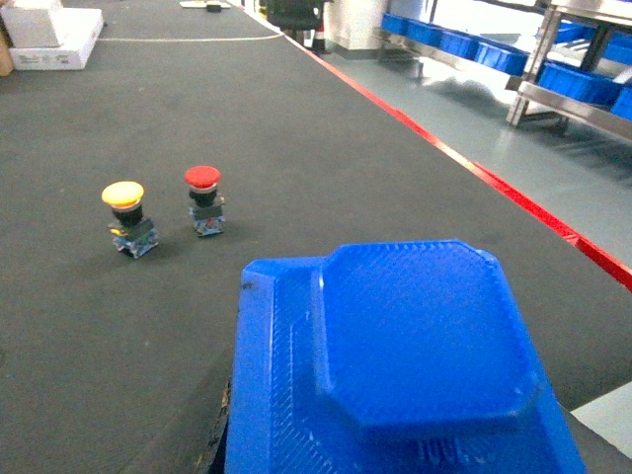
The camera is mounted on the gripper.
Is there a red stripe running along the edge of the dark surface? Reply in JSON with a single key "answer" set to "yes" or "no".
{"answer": "yes"}
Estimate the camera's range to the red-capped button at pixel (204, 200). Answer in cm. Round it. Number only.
45
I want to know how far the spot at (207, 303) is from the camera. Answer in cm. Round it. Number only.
40
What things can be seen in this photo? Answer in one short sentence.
A blue block-like object, two push buttons with coloured caps, a dark mat with a red edge, and blue bins on a metal rack are in view.
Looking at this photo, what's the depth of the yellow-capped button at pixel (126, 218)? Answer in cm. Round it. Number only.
41
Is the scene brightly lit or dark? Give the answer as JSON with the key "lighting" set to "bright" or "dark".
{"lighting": "bright"}
